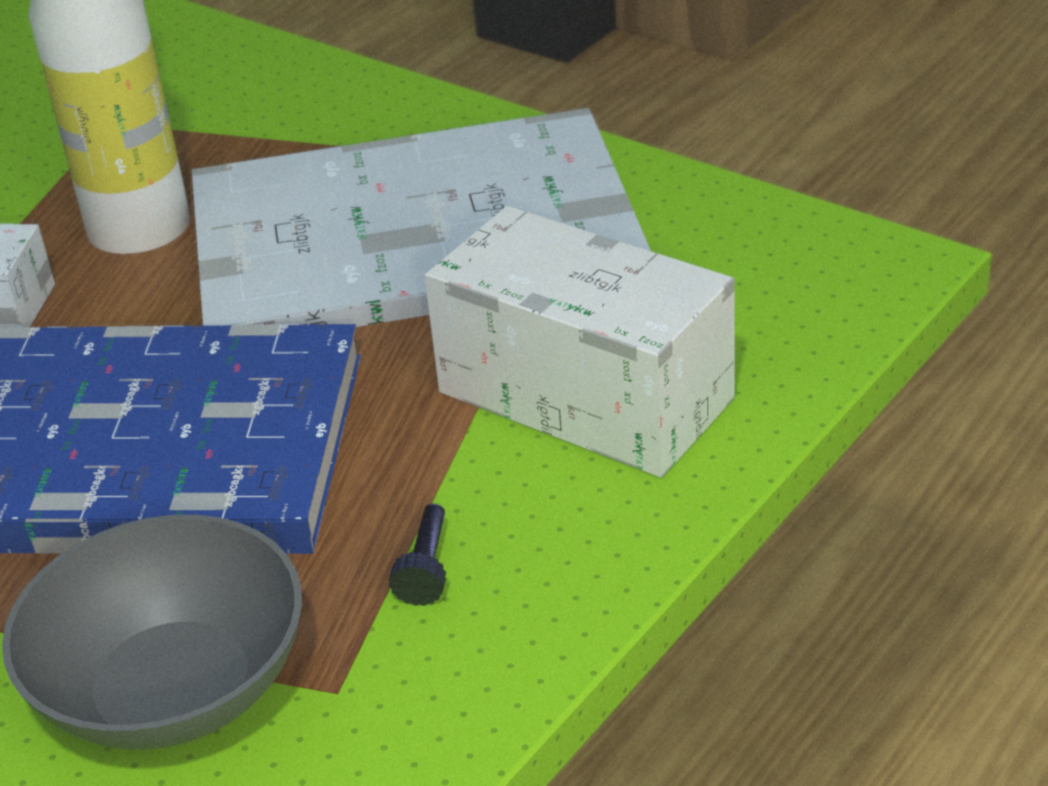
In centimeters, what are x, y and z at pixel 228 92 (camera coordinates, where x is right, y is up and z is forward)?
(-19.0, 19.4, 116.8)

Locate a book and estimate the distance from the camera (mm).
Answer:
(389, 216), 1012 mm

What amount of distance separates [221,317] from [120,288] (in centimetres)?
8.5

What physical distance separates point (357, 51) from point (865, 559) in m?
1.31

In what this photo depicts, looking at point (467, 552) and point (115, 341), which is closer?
point (467, 552)

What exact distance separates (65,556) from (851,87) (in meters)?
1.99

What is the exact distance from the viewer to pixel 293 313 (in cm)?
94.5

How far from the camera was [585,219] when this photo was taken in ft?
3.27

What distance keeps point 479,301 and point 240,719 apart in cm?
22.6

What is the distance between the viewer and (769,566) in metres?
1.84

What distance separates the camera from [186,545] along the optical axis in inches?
31.05

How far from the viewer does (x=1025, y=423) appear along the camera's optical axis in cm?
198.6

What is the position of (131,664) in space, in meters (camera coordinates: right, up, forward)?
(-0.167, -0.115, 0.770)

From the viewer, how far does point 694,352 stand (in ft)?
2.73

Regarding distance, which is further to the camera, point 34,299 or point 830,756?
point 830,756

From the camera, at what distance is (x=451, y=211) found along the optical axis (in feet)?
3.32

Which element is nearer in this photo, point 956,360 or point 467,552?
point 467,552

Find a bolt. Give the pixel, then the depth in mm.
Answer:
(420,565), 779 mm

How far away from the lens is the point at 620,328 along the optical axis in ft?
2.68
